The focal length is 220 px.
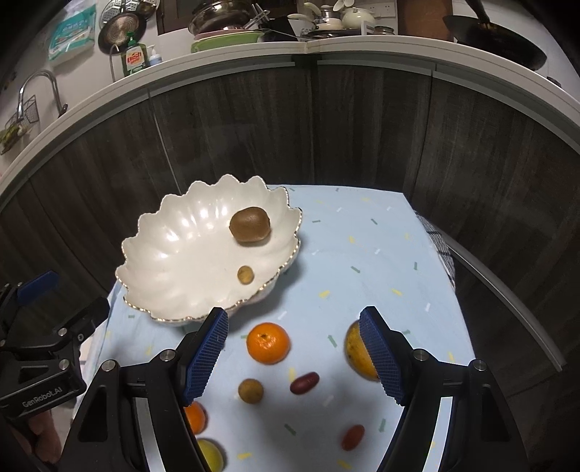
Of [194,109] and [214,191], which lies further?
[194,109]

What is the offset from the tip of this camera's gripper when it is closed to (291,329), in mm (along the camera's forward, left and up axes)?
(127, 3, -58)

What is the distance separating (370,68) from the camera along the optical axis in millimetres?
347

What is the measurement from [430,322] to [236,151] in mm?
594

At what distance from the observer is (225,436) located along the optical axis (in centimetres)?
16.5

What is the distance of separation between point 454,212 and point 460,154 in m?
0.122

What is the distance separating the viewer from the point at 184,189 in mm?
545

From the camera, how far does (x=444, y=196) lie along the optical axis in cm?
36.8

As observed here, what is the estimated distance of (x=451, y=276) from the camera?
0.281 m

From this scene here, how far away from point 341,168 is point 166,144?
0.489 meters

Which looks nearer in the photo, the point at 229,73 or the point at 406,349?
the point at 406,349

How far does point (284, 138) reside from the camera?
616 millimetres

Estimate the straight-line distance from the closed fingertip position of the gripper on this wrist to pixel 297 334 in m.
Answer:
0.137

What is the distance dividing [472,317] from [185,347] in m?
0.585

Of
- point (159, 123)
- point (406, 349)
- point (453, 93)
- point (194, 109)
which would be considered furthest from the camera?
point (194, 109)

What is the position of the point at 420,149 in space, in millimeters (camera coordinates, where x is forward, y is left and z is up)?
(368, -258, 205)

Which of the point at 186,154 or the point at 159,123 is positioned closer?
the point at 159,123

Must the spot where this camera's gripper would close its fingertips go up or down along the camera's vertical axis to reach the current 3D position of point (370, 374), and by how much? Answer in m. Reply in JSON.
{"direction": "down", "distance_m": 0.085}

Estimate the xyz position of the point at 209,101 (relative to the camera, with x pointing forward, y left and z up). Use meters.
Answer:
(0.433, 0.205, 0.365)

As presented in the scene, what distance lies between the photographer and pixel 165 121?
0.403m

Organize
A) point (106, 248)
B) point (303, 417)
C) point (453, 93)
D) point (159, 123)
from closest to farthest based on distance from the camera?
point (303, 417)
point (453, 93)
point (159, 123)
point (106, 248)

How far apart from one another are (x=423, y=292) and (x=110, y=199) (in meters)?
0.700

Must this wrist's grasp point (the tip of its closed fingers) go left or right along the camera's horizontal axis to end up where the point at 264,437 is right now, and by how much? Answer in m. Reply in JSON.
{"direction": "left", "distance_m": 0.031}

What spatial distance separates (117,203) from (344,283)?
578mm

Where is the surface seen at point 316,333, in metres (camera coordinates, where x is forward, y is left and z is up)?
(0.250, -0.028, -0.097)

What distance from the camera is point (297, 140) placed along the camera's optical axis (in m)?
0.643

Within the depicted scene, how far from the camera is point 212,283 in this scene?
0.994 ft
